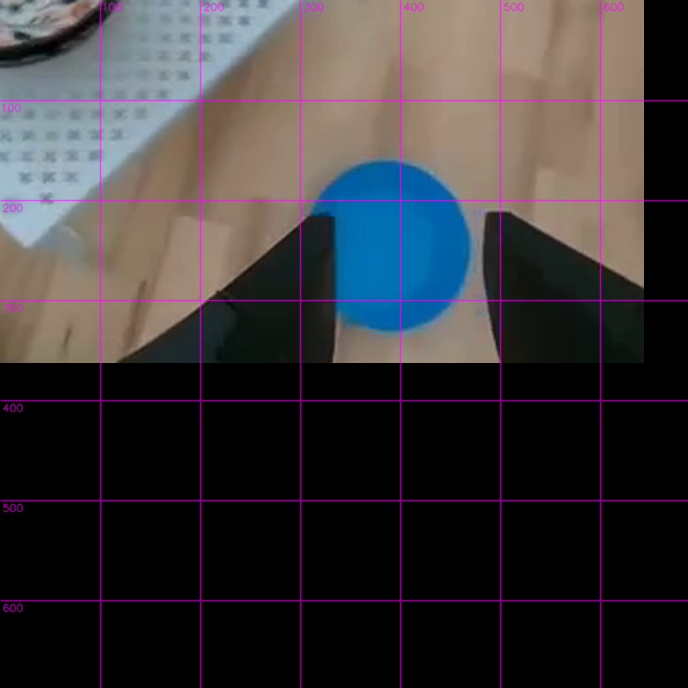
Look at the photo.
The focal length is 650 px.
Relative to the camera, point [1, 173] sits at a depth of 13.4 in.
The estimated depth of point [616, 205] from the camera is 21.4 in.
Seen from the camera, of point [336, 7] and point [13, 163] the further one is point [336, 7].
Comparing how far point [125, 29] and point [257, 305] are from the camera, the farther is point [125, 29].
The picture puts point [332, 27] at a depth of 21.0 in.
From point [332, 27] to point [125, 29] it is 8.2 in.
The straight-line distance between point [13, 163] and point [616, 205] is 18.0 in.
